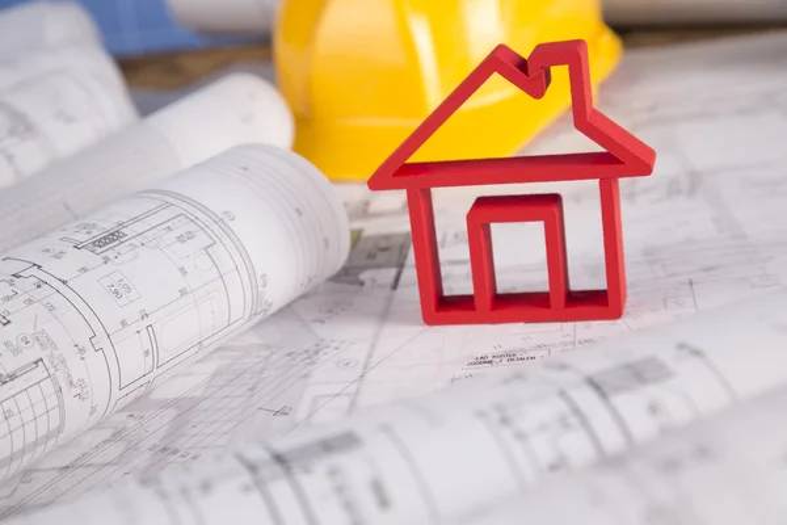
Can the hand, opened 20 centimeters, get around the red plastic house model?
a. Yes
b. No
a. Yes
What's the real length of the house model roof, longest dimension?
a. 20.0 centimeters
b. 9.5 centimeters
b. 9.5 centimeters
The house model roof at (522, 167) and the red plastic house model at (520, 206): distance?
1.5 centimeters
